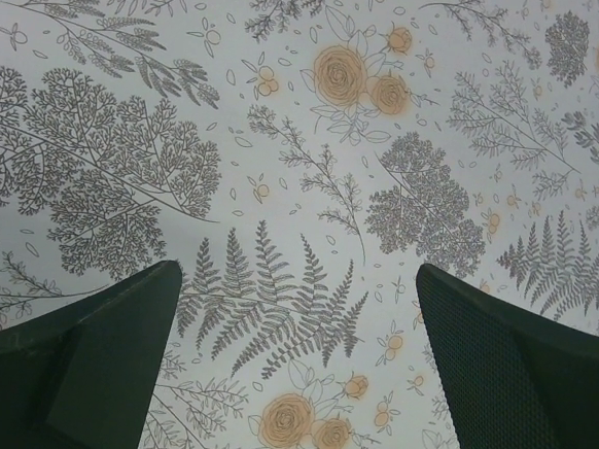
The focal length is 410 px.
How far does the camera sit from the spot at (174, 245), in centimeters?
23.7
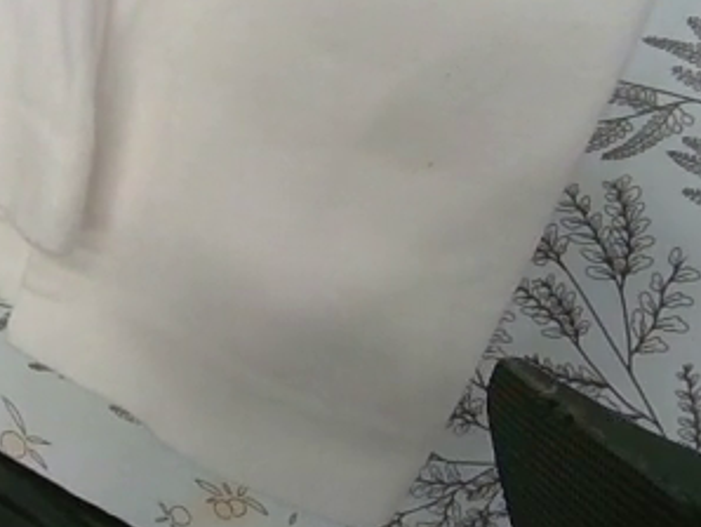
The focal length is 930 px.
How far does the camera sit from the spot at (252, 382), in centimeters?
22.1
